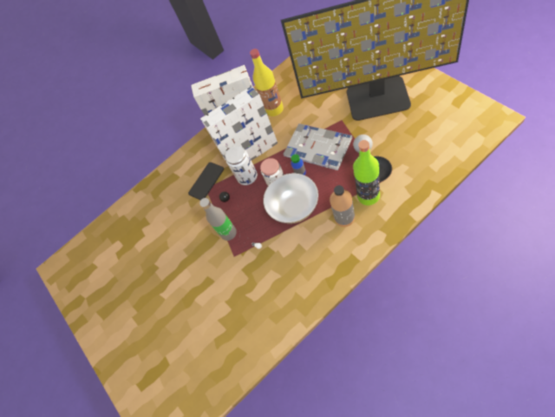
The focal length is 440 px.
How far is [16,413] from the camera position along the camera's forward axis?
2.208 meters

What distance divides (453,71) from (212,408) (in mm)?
2258

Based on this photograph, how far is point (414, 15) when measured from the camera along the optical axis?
134.6 centimetres

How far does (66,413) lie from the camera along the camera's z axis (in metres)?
2.150

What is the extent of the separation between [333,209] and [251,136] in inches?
16.64

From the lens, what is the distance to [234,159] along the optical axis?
149.7 centimetres

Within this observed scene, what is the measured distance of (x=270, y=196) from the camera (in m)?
1.528

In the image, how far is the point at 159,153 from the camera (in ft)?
9.164

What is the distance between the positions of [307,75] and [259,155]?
13.61 inches

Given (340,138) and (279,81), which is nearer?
(340,138)

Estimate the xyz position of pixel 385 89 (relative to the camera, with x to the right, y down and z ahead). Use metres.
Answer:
(0.413, -0.453, 1.666)

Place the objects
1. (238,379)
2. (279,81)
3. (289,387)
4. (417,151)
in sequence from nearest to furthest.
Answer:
(238,379) → (417,151) → (279,81) → (289,387)

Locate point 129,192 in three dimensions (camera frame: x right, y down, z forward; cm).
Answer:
(-58.7, -6.4, 173.1)

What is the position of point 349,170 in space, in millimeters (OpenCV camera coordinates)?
(257, -134, 1549)

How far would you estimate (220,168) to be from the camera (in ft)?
5.493

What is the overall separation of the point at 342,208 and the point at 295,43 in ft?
1.808

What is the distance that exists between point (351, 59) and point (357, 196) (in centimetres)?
46.5

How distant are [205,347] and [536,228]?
5.353ft

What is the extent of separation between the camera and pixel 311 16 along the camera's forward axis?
1316 millimetres

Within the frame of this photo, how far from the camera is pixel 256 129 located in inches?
61.09

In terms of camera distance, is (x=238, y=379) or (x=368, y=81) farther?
(x=368, y=81)

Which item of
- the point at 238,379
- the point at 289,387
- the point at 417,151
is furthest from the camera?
the point at 289,387
